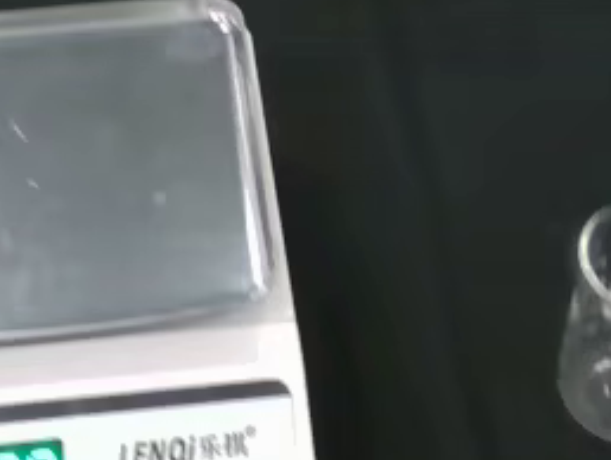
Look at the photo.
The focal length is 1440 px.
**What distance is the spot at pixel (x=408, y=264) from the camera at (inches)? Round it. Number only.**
23

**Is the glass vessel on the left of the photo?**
No, it's on the right.

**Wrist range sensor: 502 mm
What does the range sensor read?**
The wrist range sensor reads 502 mm.

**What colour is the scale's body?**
White

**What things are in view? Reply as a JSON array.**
["digital scale", "glass vessel", "dark surface"]

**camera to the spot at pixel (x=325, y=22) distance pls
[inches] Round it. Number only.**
26

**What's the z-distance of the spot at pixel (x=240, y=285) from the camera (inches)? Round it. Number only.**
19

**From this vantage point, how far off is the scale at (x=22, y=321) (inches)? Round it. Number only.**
19

